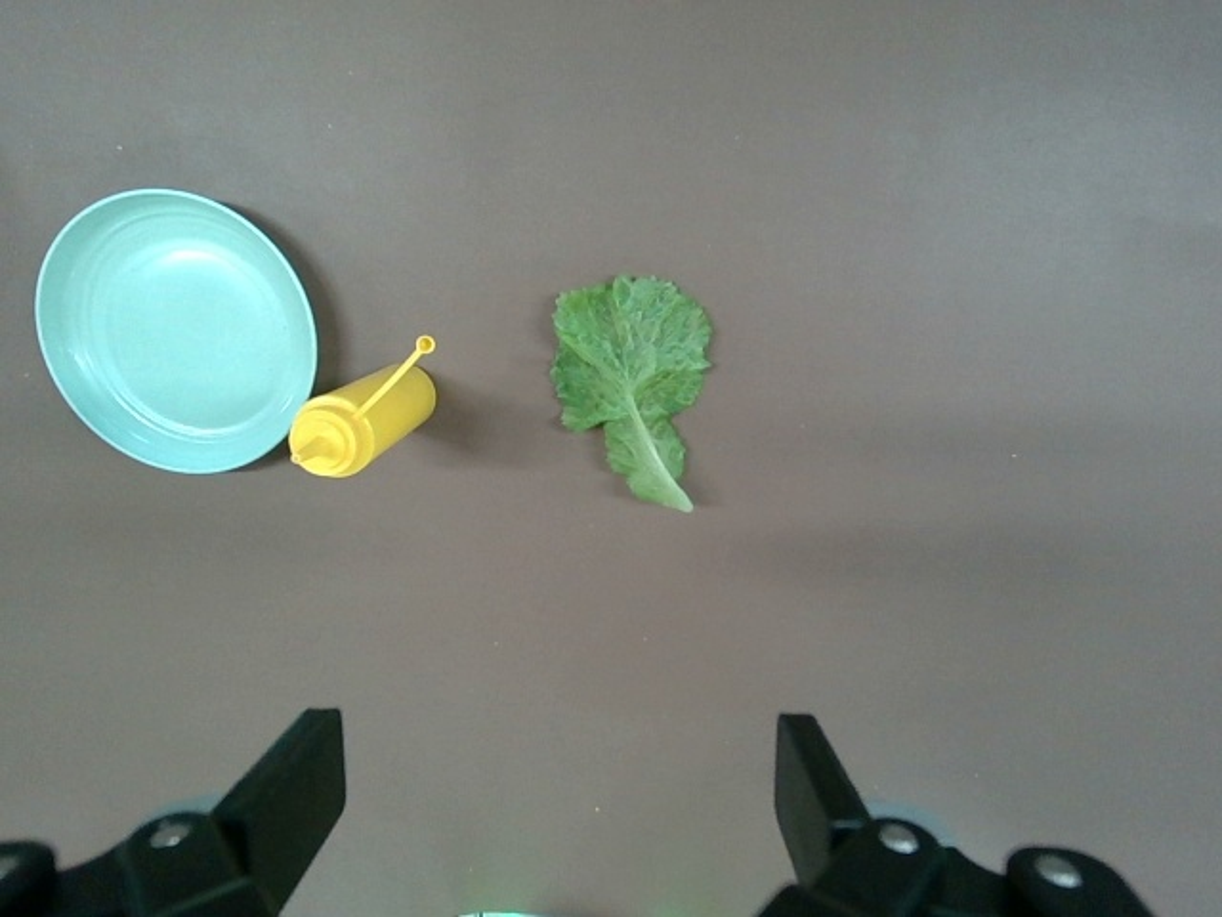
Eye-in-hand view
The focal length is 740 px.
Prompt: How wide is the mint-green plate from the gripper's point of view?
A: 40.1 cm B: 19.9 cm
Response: B

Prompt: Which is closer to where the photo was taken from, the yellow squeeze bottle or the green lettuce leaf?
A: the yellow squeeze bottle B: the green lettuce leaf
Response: A

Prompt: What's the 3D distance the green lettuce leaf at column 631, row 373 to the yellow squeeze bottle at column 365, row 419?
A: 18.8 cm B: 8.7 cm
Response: A

